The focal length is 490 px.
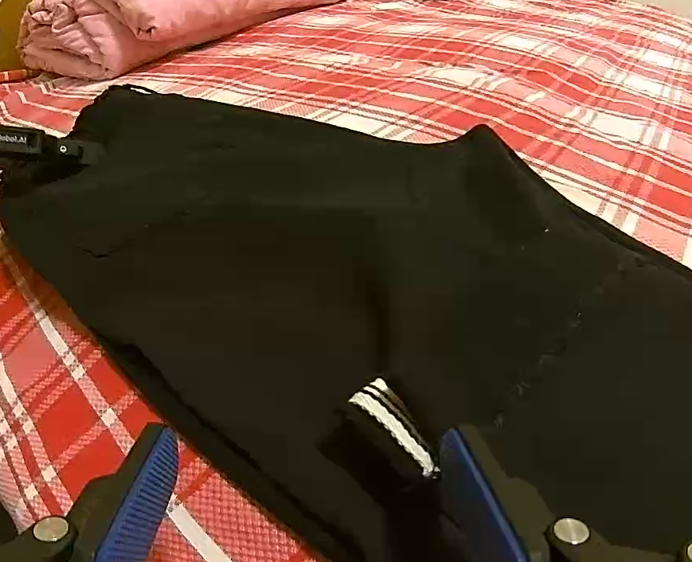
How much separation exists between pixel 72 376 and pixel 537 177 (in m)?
0.267

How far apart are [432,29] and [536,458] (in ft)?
2.024

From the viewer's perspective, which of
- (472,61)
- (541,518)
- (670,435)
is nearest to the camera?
(541,518)

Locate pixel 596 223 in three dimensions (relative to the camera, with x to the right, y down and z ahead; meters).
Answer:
(0.132, -0.031, 0.236)

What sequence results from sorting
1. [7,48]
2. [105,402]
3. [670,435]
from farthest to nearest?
[7,48]
[105,402]
[670,435]

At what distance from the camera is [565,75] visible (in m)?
0.446

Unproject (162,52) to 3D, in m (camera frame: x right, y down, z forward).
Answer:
(-0.268, -0.347, 0.649)

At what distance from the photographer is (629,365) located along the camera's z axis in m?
0.163

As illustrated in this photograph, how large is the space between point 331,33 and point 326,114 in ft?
1.039

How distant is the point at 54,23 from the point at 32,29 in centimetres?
8.8

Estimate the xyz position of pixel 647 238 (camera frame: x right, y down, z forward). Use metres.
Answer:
(0.166, -0.025, 0.236)

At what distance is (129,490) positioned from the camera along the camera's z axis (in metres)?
0.084

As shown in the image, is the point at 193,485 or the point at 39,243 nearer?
the point at 193,485

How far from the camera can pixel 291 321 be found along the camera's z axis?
206 millimetres

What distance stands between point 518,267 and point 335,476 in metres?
0.119

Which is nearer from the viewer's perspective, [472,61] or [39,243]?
[39,243]

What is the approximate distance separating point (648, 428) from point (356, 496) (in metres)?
0.104

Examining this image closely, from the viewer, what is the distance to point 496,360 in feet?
0.581

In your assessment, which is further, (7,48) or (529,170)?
(7,48)

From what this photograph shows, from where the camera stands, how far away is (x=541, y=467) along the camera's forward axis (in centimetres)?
14.3

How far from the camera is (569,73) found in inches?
17.64

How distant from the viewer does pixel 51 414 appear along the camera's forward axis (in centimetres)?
20.0

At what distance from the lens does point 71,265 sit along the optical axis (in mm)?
244
